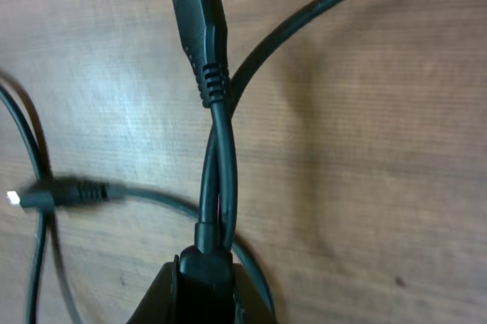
Prompt: I'm curious how wide the small plug at pixel [65, 191] is. I need it in centimetres.
Response: roughly 1.6 cm

Prompt: Find the distance between the black plug at pixel [213, 72] and the camera. I need it in centimetres.
Response: roughly 8.0 cm

Prompt: Please tell me the depth of the small plug at pixel [65, 191] as seen from the camera. I need it in centimetres.
Response: roughly 15.4 cm

